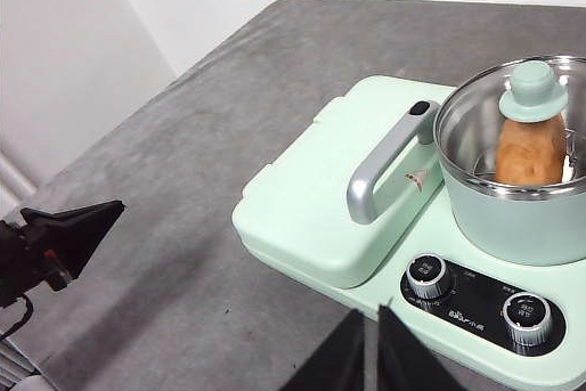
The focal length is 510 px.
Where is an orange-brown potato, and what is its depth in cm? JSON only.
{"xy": [530, 153], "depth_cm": 38.4}
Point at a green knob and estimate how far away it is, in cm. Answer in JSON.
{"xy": [535, 98], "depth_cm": 36.9}
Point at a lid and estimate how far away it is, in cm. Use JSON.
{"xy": [292, 220], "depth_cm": 48.1}
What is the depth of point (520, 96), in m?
0.372
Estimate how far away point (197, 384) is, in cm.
49.2
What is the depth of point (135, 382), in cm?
51.5
